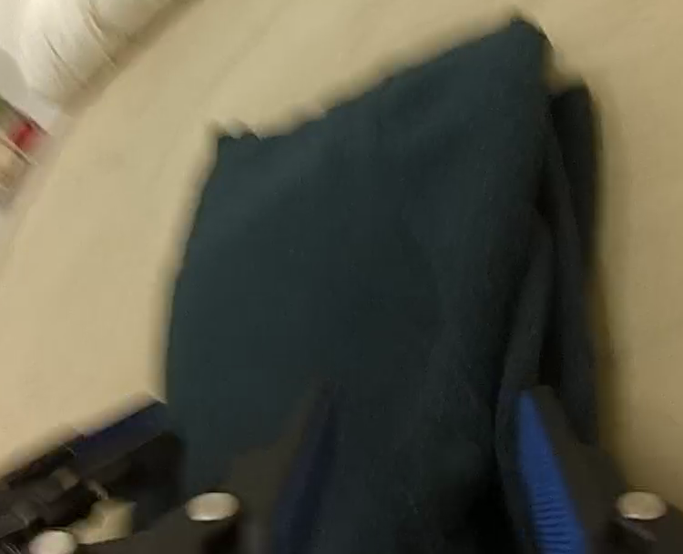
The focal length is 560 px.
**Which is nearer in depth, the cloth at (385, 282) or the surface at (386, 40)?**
The cloth at (385, 282).

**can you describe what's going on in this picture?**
a dark, folded piece of fabric is lying on a plain beige surface. black gripper parts with blue pads reach in from the bottom edge, and there's something pale and puffy in the top left corner.

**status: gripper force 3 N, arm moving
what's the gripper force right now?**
3 N

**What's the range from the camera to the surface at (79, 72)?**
Approx. 136.0 centimetres.

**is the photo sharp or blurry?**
blurry, looks like motion blur

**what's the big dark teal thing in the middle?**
it's a folded piece of fabric, maybe a garment or a towel.

